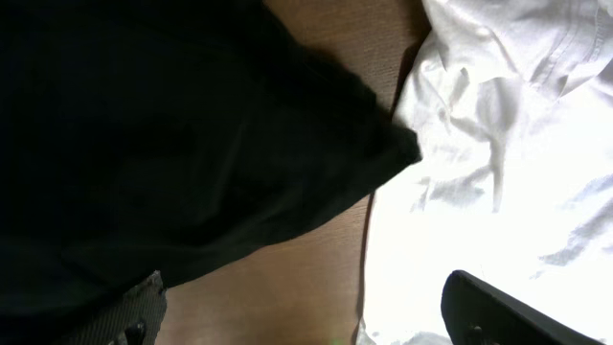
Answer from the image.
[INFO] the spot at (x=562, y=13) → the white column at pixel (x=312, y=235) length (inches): not found
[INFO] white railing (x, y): no white railing visible
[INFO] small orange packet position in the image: small orange packet not visible
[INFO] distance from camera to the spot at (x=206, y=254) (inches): 10.6
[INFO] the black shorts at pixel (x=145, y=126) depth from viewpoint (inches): 8.8
